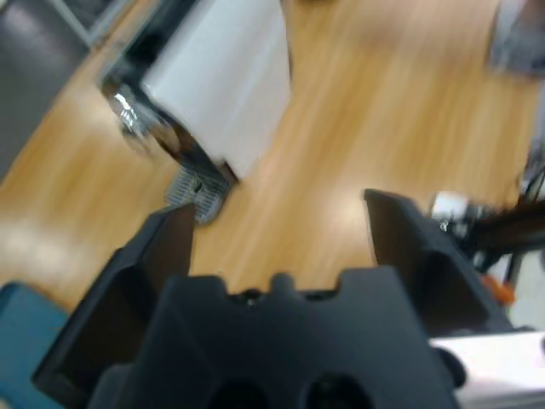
Operator: How far does the spot at x=455, y=152 lie from the point of view of this shot? (in millimetres) Return JSON.
Robot: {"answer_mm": 386}
Operator: How far away from the viewer does the spot at x=489, y=87 sit? (in millimetres) Return JSON.
Robot: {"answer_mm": 410}
Operator: From the camera, how far is the spot at x=388, y=14? (in millimetres) Return JSON.
Robot: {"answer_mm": 466}
